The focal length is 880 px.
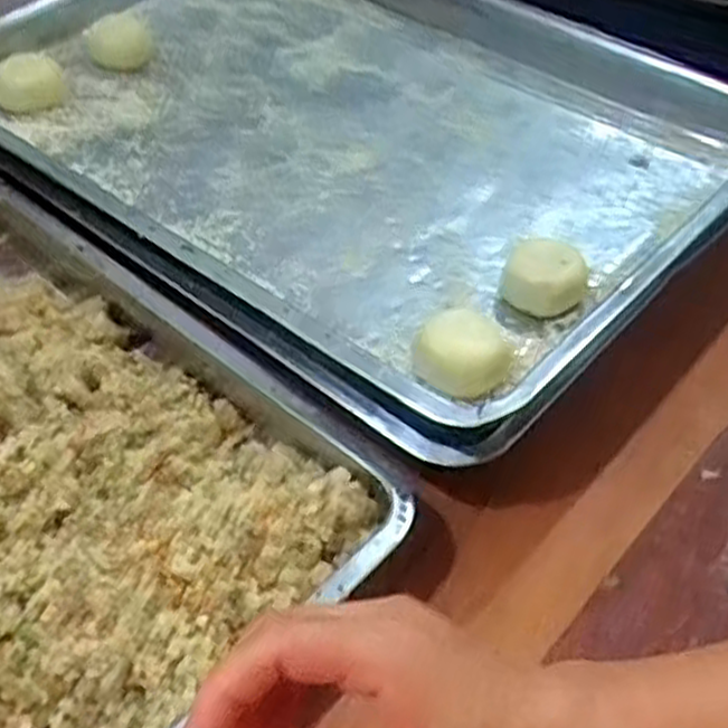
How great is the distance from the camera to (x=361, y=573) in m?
0.422

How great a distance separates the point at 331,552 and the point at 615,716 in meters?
0.193

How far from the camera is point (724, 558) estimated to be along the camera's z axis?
18.76 inches

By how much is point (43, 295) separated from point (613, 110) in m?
0.452

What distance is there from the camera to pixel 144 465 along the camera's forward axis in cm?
48.7

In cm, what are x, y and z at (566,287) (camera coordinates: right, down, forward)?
(12.6, -4.7, 55.0)

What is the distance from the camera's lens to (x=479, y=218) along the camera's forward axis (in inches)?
24.63

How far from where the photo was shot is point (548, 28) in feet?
2.329

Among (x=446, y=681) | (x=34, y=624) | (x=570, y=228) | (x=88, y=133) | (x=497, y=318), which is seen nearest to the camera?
(x=446, y=681)

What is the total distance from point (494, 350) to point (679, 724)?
0.253 m

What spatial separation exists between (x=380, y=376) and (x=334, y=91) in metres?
0.365

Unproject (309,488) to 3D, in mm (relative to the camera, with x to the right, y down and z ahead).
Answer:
(-29, 65, 460)

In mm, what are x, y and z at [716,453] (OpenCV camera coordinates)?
(209, 53, 518)

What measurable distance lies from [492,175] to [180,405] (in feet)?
0.961

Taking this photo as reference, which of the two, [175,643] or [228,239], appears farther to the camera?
[228,239]

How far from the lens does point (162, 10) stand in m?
0.817

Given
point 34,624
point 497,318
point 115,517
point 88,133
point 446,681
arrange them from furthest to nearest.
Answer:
1. point 88,133
2. point 497,318
3. point 115,517
4. point 34,624
5. point 446,681

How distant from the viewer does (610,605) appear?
17.81 inches

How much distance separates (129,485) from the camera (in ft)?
1.562

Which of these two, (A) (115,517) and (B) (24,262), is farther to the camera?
(B) (24,262)

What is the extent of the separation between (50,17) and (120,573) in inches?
22.66

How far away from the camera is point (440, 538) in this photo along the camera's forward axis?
486 mm

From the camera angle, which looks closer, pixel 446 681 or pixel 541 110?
pixel 446 681
